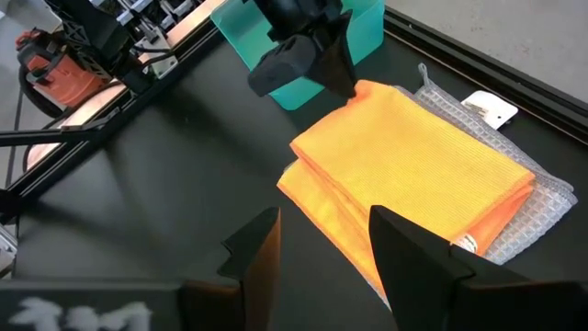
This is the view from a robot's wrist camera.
* **left or right from the jaws to the orange towel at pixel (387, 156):** Right.
* **wrist cam up-down from the tool axis to the small white tag at pixel (494, 109):** Up 0.6 cm.
* **the cloth at pixel (552, 200) side-to-side offset from the jaws:** Right 19.0 cm.
* **the small white tag at pixel (494, 109) horizontal side vs hand:** Right.
* **gripper advance to level with the orange towel:** 18.9 cm.
